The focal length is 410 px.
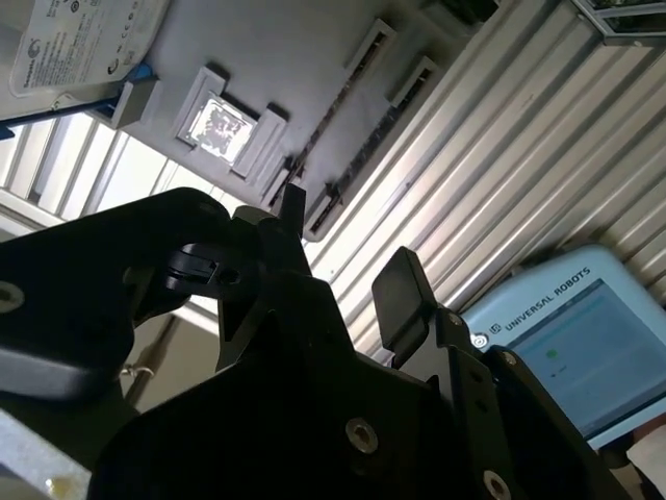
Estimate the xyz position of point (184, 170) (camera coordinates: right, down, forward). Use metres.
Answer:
(-0.113, -0.061, 0.314)

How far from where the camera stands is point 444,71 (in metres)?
0.279

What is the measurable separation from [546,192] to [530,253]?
0.055 m

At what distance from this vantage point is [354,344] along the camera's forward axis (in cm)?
39.4

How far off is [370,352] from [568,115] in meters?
0.261

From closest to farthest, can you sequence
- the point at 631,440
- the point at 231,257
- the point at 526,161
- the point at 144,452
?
the point at 144,452, the point at 231,257, the point at 526,161, the point at 631,440

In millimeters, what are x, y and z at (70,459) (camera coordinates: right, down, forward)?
(-36, 29, 55)

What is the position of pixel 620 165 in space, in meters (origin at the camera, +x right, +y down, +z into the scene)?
(0.222, -0.065, 0.314)

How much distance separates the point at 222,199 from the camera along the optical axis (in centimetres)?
32.7

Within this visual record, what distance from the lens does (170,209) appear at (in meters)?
0.099

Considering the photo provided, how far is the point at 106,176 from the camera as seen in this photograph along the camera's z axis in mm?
317

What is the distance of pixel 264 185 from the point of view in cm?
31.0

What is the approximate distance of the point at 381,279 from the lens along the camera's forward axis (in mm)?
159

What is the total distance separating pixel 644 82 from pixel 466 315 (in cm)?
21.2

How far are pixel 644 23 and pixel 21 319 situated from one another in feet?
1.028

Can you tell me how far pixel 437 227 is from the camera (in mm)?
338

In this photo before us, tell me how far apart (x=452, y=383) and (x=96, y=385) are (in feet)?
0.216

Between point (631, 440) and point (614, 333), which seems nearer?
point (614, 333)

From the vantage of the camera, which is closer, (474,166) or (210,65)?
(210,65)

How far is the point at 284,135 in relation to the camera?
0.295 m

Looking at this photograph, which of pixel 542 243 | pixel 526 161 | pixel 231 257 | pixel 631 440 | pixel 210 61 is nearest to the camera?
pixel 231 257

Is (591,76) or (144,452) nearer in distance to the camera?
(144,452)

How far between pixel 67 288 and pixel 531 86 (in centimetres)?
31.1
